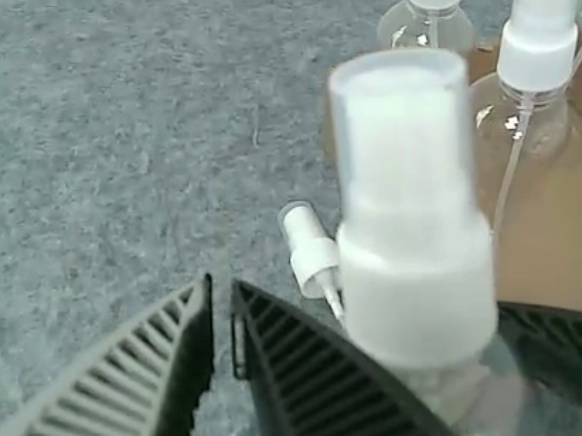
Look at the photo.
In this photo, of the point at (225, 180) and the point at (336, 367), the more distant one is the point at (225, 180).
In this photo, of the point at (140, 375) and the point at (231, 164), the one closer to the camera is the point at (140, 375).
Comparing how far the point at (78, 249) and the point at (72, 30) are from the camera, the farther is the point at (72, 30).
The point at (53, 89) appears at a camera distance of forty centimetres.
